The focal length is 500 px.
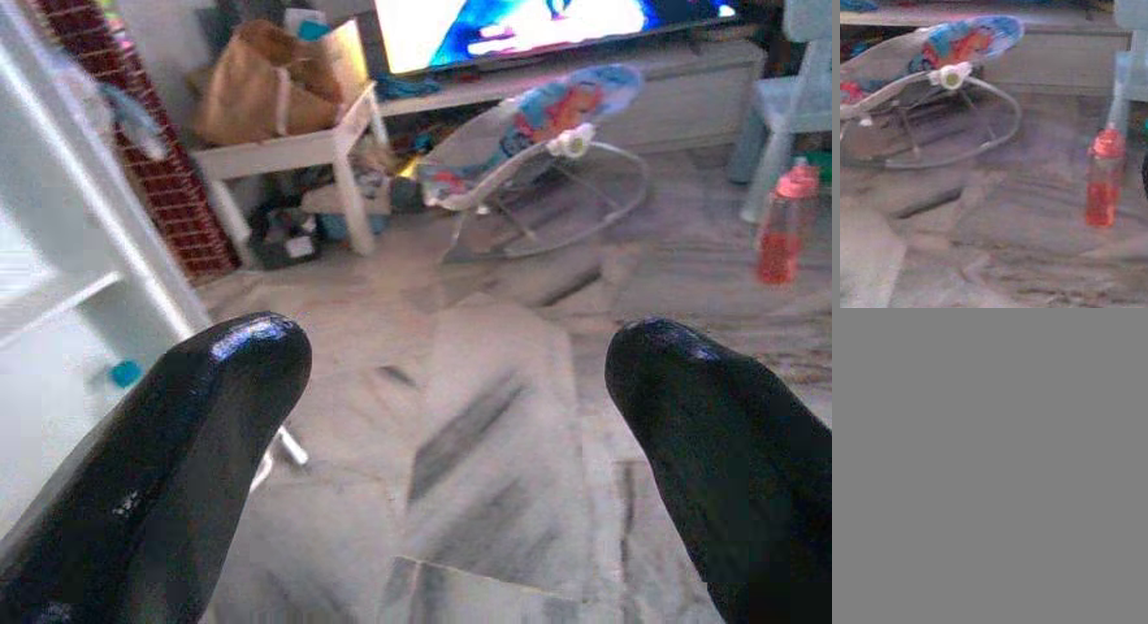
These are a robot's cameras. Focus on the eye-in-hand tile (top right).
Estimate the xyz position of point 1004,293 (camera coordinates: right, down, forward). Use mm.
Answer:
(20, 316, 1137)

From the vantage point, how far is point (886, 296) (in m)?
1.125

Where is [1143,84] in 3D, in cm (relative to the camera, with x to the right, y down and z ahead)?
(41.8, -19.5, 141.4)

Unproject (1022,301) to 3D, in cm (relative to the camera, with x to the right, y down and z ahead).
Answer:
(6.1, 32.6, 111.8)

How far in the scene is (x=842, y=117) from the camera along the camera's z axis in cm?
143.8

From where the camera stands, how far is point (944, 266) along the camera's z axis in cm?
120.4

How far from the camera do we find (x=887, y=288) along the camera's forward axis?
1.142 metres

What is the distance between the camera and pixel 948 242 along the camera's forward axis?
127.8cm

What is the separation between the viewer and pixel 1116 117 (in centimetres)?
146.4

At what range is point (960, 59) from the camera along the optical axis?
1698 mm

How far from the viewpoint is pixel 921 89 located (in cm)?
151.7

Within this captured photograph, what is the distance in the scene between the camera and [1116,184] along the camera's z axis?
4.215 feet
